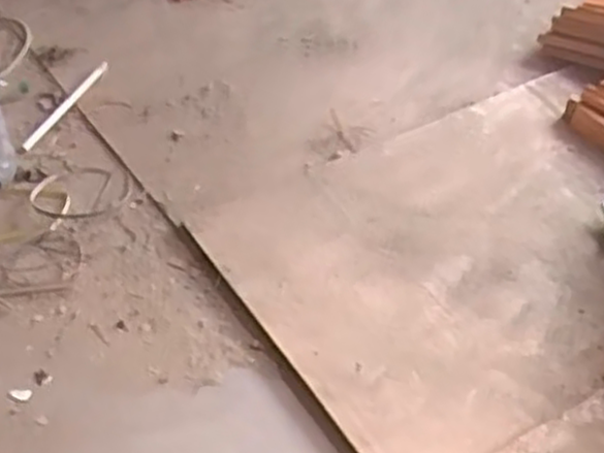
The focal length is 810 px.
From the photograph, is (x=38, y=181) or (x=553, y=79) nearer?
(x=38, y=181)

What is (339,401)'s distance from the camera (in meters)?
1.357

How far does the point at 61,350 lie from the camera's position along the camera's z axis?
56.36 inches

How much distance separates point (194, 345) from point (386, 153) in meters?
0.640

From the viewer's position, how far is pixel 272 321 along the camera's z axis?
1.465 metres

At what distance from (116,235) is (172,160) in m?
0.256

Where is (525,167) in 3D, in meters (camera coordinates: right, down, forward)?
(0.473, -0.125, 1.765)

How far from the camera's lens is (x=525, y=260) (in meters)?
1.618

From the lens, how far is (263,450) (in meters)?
1.298

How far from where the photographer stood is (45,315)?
1473 mm

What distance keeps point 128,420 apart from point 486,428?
58.7 centimetres

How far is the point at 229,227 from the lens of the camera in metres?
1.606

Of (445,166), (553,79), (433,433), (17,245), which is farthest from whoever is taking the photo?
(553,79)

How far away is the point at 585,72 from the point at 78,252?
125.0 centimetres

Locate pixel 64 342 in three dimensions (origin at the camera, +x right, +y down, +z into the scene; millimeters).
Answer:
(-431, 210, 1443)

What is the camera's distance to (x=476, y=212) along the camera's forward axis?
1.692 metres

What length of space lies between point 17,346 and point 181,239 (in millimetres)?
377

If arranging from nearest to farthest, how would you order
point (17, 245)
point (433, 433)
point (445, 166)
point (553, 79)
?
point (433, 433)
point (17, 245)
point (445, 166)
point (553, 79)

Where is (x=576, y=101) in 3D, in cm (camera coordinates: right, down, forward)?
(59.9, -27.3, 182.4)

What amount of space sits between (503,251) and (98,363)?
810 millimetres

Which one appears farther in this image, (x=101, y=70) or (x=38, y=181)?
(x=101, y=70)

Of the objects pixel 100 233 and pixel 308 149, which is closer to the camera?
pixel 100 233

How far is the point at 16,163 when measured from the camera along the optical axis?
1705 mm
